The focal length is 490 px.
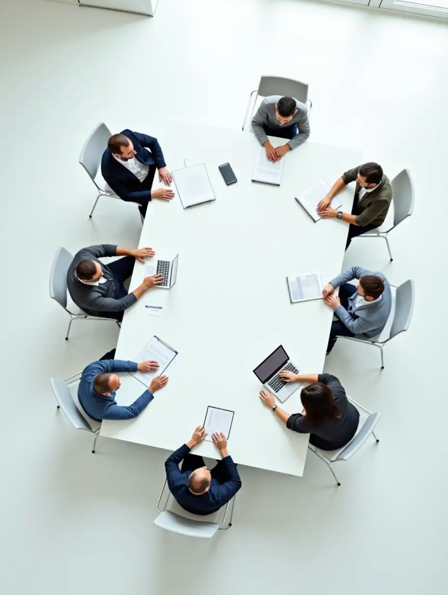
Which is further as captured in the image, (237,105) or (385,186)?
(237,105)

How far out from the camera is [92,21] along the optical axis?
454 cm

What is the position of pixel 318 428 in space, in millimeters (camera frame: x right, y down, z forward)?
(519, 721, 2719)

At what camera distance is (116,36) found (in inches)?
177

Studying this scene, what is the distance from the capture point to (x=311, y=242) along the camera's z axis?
3219 millimetres

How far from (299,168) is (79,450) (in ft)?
8.13

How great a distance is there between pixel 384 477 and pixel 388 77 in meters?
3.36

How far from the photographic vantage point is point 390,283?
3.85 m

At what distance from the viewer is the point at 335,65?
4.42 meters

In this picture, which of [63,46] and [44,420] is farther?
[63,46]

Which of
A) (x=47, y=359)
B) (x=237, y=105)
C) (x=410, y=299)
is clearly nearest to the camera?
(x=410, y=299)

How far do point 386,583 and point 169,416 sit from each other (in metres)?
1.86

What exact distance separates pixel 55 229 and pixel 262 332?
1.99 metres

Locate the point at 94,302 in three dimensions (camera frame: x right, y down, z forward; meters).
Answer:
(-0.82, 0.03, 3.12)

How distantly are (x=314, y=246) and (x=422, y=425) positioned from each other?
60.2 inches

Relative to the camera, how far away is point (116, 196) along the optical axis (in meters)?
3.63

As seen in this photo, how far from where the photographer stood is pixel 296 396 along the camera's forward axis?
2959mm

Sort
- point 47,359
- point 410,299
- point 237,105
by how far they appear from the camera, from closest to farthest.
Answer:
point 410,299, point 47,359, point 237,105

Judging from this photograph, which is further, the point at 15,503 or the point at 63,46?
the point at 63,46

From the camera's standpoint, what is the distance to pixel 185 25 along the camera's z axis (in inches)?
179

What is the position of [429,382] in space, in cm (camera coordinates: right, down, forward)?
(151, 62, 362)

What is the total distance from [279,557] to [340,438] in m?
0.99

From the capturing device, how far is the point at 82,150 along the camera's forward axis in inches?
132
